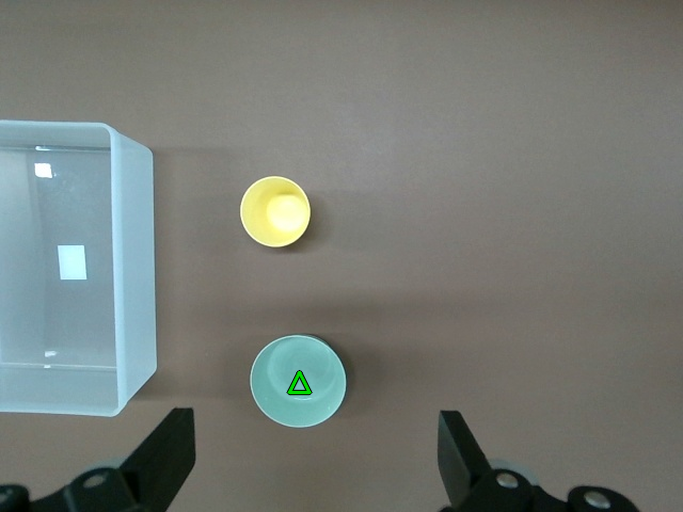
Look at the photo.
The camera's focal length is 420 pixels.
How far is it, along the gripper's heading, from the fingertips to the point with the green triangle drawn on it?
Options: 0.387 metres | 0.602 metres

0.387 metres

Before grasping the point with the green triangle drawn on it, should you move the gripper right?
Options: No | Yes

No

